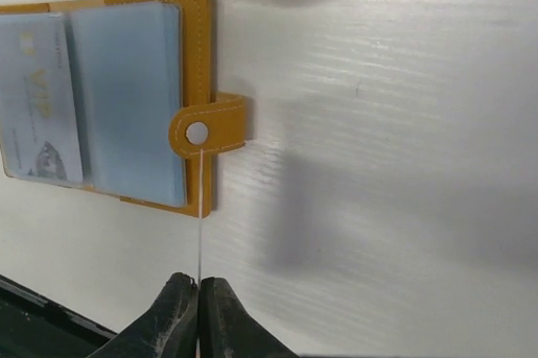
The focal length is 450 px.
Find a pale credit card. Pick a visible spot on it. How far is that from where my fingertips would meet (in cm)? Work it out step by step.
Where the fingertips would meet: at (198, 284), depth ≈ 14.9 cm
Pale credit card: at (23, 38), depth ≈ 24.1 cm
Forward = object depth - fingertip depth = 24.1 - 14.9 = 9.2 cm
Right of the fingertips ≈ -9.6 cm
Down from the fingertips ≈ -12.1 cm
Total distance = sqrt(forward^2 + right^2 + down^2) = sqrt(9.2^2 + (-9.6)^2 + (-12.1)^2) = 18.0 cm
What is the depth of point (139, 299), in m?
0.288
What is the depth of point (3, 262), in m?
0.355
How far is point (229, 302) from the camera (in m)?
0.114
